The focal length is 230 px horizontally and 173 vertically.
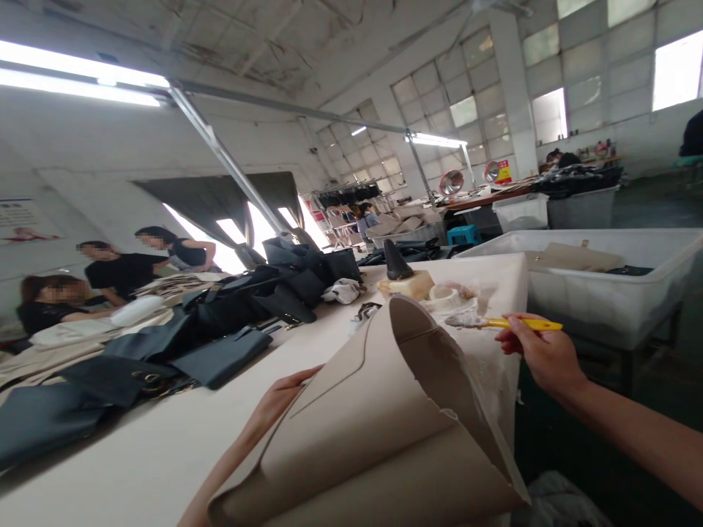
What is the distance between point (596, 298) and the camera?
22.01 inches

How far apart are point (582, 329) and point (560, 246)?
553mm

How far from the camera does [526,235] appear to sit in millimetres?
1130

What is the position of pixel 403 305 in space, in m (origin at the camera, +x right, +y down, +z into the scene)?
(0.092, 0.099, 0.403)

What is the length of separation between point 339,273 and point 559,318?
858 millimetres

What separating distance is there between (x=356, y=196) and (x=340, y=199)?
2.627 feet

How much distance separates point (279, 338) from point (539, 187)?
3.368 m

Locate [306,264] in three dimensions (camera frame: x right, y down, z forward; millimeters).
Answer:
(-151, 6, 884)

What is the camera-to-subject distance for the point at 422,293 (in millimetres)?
550

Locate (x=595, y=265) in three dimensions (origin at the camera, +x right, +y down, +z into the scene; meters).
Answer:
(0.993, 0.008, 0.779)

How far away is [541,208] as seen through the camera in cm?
206.2

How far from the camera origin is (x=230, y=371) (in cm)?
61.4

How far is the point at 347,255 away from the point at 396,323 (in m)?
0.605

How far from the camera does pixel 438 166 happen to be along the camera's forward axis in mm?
7473

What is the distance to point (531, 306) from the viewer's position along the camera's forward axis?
819 mm

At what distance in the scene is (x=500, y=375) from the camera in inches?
12.07

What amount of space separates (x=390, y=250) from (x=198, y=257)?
255.7cm

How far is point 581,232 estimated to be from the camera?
883 millimetres
